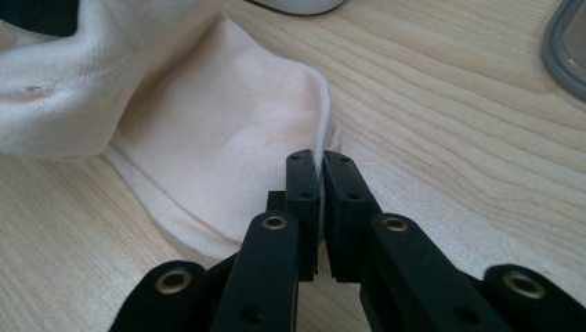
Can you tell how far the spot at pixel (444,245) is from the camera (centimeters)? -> 10.6 centimeters.
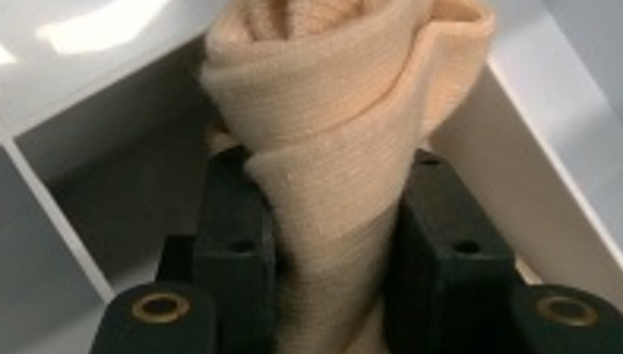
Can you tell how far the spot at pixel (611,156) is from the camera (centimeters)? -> 16.8 centimeters.
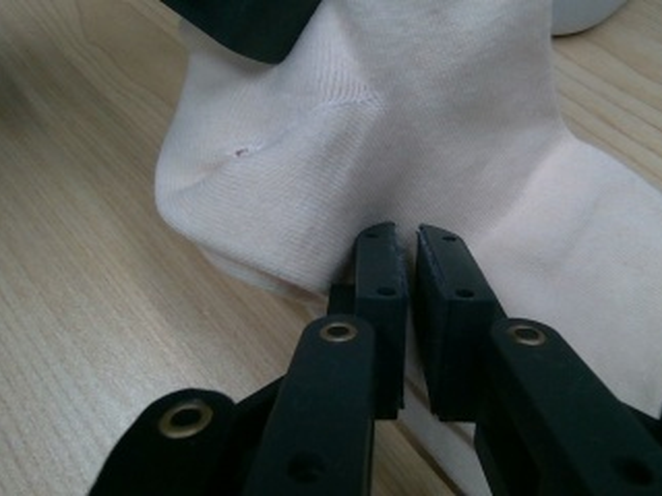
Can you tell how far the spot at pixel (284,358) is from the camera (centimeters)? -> 10.8 centimeters.
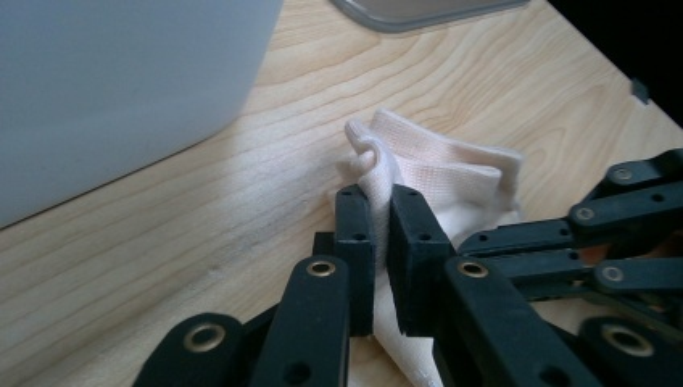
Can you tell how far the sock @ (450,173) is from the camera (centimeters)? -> 12.6 centimeters.
